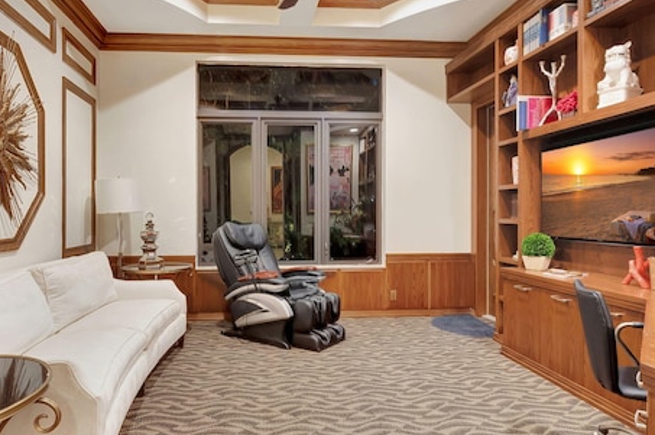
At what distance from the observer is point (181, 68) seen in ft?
15.9

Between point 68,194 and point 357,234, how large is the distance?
310 cm

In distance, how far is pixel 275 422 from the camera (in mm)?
2513

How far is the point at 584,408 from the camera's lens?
2.86 m

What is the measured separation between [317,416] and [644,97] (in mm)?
2647

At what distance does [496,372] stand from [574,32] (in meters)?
2.49

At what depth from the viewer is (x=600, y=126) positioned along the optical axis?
3.41 meters

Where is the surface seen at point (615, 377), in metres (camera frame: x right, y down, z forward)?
(1.27, 0.71, 2.15)

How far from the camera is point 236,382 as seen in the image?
123 inches

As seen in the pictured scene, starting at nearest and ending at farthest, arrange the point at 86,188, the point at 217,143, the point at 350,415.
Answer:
the point at 350,415 → the point at 86,188 → the point at 217,143

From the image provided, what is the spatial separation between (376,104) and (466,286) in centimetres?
232

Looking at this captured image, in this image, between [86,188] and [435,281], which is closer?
[86,188]

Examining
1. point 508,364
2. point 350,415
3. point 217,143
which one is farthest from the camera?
point 217,143

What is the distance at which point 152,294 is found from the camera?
3602 millimetres

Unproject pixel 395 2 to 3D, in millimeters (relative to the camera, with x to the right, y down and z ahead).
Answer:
(659, -2143, 4653)

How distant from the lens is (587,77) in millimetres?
3313

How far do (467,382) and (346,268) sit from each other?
2141 mm

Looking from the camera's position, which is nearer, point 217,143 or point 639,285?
point 639,285

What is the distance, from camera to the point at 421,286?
17.4ft

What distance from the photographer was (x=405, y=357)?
3.77m

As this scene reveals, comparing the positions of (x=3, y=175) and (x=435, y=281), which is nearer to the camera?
(x=3, y=175)

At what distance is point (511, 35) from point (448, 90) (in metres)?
1.08

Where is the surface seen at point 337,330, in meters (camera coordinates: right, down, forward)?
(0.08, 1.02, 4.13)
